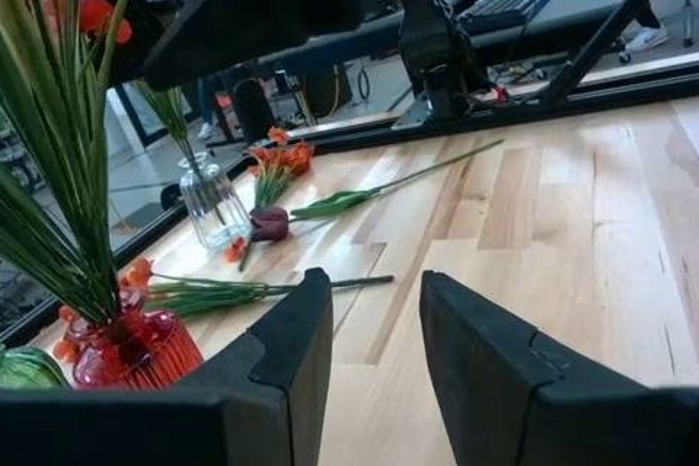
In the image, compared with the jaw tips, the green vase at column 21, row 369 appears lower.
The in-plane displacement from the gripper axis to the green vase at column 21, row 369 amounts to 9.7 inches left and 7.0 inches down.
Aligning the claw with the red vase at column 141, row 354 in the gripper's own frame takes 3.8 inches left and 3.1 inches down.
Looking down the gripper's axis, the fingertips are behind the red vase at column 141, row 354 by 3.1 inches.
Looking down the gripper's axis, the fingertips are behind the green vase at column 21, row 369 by 7.5 inches.
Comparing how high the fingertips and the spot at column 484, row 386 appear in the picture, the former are higher.
